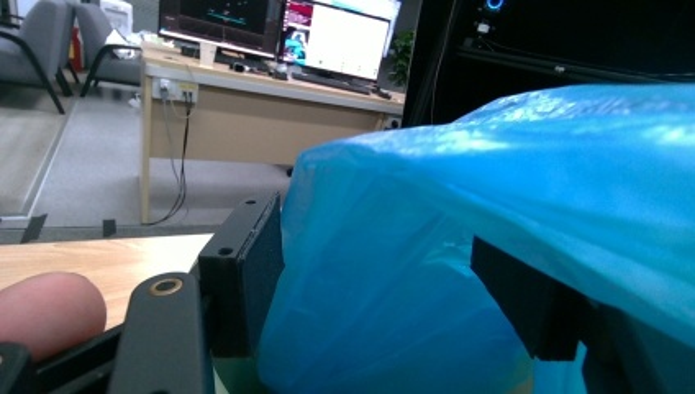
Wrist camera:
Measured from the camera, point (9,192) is 1.6 m away.
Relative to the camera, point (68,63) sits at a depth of 3.1 m.
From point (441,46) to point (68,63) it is 3.3 m.
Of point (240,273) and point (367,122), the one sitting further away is point (367,122).
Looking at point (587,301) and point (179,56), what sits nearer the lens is point (587,301).
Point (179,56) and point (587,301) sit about 1.8 m from each other.
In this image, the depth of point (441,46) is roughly 1.5 m.
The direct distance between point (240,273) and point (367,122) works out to 2.0 m.
